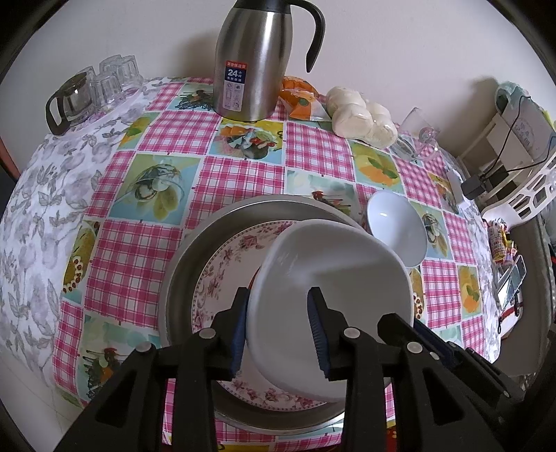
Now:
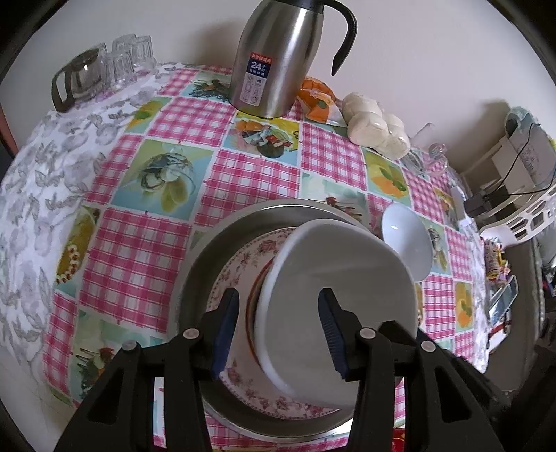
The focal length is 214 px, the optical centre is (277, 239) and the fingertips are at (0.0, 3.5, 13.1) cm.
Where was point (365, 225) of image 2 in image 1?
[353, 217]
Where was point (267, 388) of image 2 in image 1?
[257, 381]
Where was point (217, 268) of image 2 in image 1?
[201, 265]
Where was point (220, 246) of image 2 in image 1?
[205, 245]
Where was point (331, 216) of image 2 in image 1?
[318, 213]
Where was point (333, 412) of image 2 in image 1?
[323, 405]
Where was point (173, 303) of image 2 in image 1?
[162, 301]
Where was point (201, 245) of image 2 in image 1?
[185, 245]
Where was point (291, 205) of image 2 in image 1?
[272, 201]
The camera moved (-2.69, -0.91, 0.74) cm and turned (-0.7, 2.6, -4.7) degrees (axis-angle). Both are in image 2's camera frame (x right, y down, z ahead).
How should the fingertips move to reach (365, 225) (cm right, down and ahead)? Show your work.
In image 1: (353, 217)
Lens distortion: small
Without the rotation = (353, 217) rotated by (0.7, -2.6, 4.7) degrees = (344, 221)
Parallax in x = 344 - 365 = -21 px
Pixels from centre = 344 - 277 = 67 px
Depth = (focal length · move right - pixels from centre · move ahead) / parallax = (214 · (-2.69) - 67 · 0.74) / (-21) = (-575.66 - 49.58) / (-21) = -625.24 / (-21) = 29.8 cm
Right of the camera ≈ 13.1 cm
Down from the camera ≈ -2.0 cm
Offset = (right, down, depth) - fingertips = (13.1, -2.0, 29.8) - (0.0, 3.5, 13.1) = (13.1, -5.5, 16.7) cm
Between the fingers? no
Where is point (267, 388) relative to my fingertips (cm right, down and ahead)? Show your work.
In image 1: (257, 381)
Lens distortion: too large to triangulate
Depth ≈ 15.3 cm
Right of the camera ≈ -0.8 cm
Down from the camera ≈ 13.0 cm
Offset = (right, down, depth) - fingertips = (-0.8, 13.0, 15.3) - (0.0, 3.5, 13.1) = (-0.8, 9.5, 2.2) cm
Between the fingers? no
